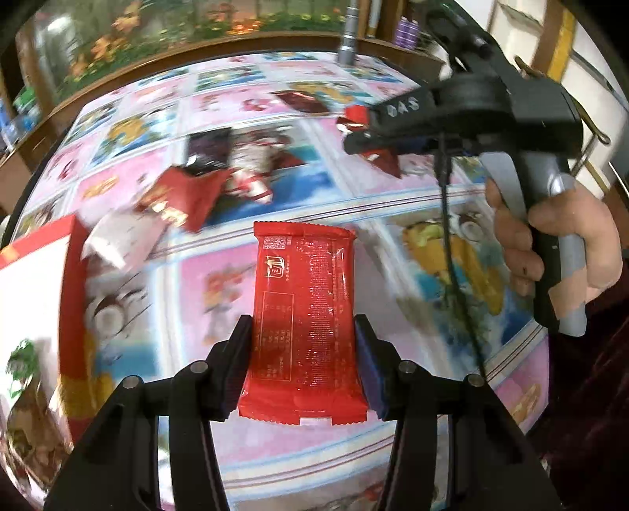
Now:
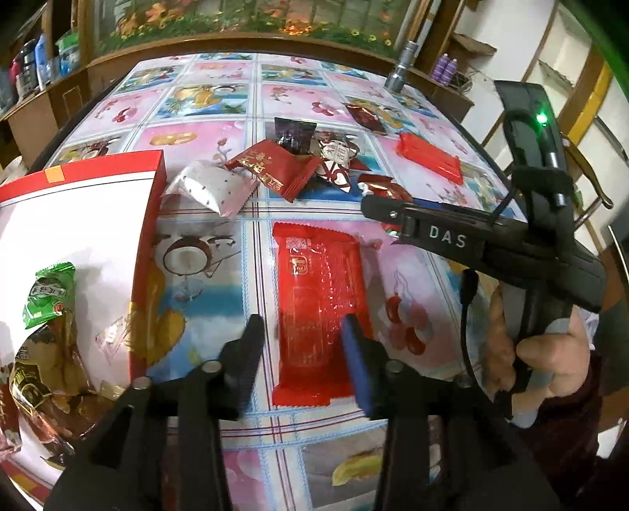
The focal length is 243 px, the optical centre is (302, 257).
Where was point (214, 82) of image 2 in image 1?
[146, 109]
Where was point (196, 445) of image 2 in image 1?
on the gripper
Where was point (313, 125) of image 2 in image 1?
[228, 130]
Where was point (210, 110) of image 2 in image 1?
[136, 143]
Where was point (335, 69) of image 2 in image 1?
[278, 58]
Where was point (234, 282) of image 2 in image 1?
[146, 340]
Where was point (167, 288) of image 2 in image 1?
[97, 351]
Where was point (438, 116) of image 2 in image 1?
[401, 80]
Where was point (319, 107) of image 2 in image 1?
[250, 104]
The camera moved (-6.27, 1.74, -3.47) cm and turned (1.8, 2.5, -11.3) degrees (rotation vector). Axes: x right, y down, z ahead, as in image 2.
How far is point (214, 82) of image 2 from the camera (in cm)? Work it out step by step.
In image 1: (146, 109)
Lens distortion: too large to triangulate
Depth ≈ 30.4 cm
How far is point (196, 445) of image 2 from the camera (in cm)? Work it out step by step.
In image 1: it moves with the camera, so can't triangulate
Depth ≈ 4.2 cm
